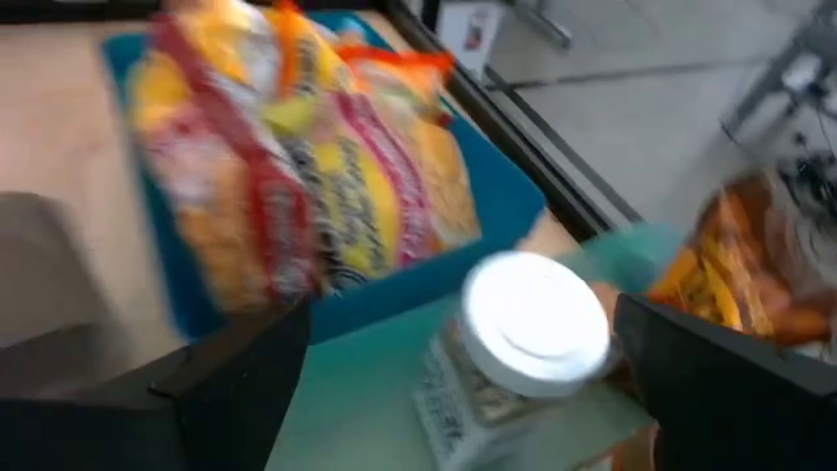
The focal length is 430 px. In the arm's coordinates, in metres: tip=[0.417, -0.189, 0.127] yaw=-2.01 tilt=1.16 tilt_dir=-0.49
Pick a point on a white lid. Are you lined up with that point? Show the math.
White lid: pixel (535, 322)
Where the gripper would land if it went straight down: (432, 403)
Error right in the image ≈ 0.025 m
Error up in the image ≈ 0.007 m
Image right, in the arm's axes = (cos(yaw), sin(yaw)) = (cos(-2.01), sin(-2.01)) = (-0.425, -0.905)
Image up, in the arm's axes = (-sin(yaw), cos(yaw)) = (0.905, -0.425)
Move = error right * image right + error up * image up = 0.025 * (-0.425, -0.905) + 0.007 * (0.905, -0.425) = (-0.004, -0.026) m
New position = tip + move = (0.417, -0.189) + (-0.004, -0.026) = (0.413, -0.215) m
Length of the move = sqrt((-0.004)^2 + (-0.026)^2) = 0.026 m
Lined up (within 0.02 m)? 0.026 >= 0.02, so no
